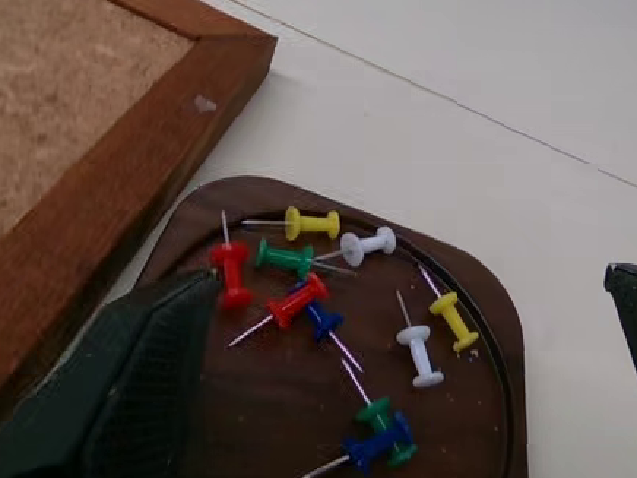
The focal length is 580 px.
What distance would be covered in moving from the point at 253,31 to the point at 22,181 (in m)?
0.09

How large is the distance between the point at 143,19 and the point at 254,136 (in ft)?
0.16

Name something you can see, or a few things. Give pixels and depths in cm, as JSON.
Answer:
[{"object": "tray", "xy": [474, 469], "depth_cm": 12.7}]

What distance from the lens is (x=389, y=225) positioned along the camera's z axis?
16.4cm

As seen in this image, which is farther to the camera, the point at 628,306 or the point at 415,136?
the point at 415,136

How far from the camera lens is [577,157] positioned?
23.2cm

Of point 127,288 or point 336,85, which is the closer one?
point 127,288

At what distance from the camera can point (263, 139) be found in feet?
0.59

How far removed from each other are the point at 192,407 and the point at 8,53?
11.2 cm

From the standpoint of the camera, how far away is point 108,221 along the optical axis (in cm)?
12.7

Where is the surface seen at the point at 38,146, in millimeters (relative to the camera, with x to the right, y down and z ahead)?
(-64, -21, 136)

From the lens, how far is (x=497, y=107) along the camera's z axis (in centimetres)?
23.5

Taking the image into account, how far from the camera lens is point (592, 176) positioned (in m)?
0.23

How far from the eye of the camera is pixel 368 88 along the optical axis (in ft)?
0.70

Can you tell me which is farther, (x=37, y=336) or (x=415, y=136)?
(x=415, y=136)

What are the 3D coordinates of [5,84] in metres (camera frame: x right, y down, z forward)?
(-0.076, -0.038, 0.145)

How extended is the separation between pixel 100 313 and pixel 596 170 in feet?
0.70

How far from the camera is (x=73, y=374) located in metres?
0.07
